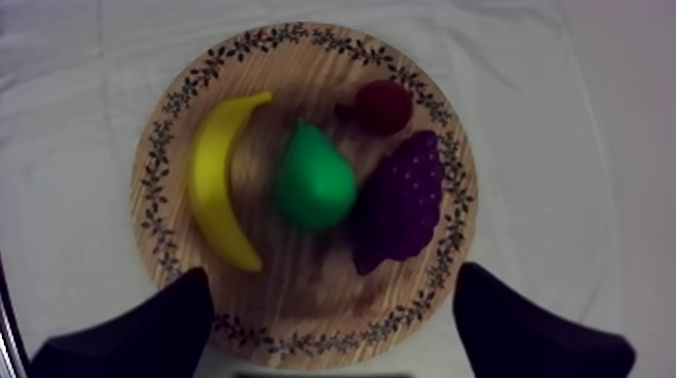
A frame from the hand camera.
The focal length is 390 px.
Check whether the pear seen at x=315, y=193 measures more than 10 centimetres from side to side. True or false?
Answer: false
Camera-to-round wooden board range? Answer in a sentence.
Answer: The distance between the lens and the round wooden board is 31.4 centimetres.
Could you estimate how far the pear seen at x=315, y=193 is from the camera? Answer in a sentence.
Answer: The picture puts the pear seen at x=315, y=193 at a depth of 27.4 centimetres.
